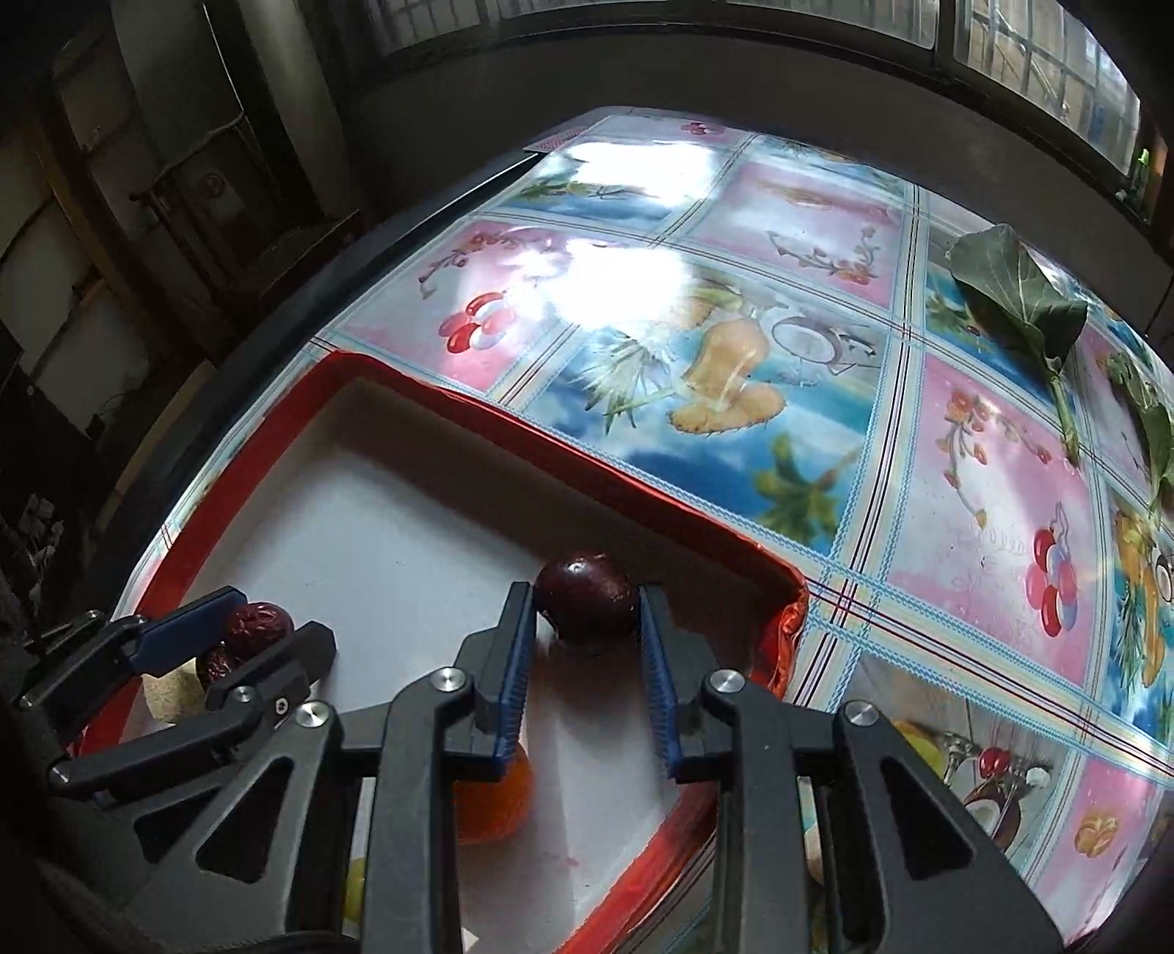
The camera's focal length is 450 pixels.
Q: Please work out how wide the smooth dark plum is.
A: Roughly 2.7 cm.
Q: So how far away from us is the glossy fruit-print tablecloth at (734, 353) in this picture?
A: Roughly 17.7 cm.
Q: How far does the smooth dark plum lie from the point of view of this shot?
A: Roughly 10.9 cm.
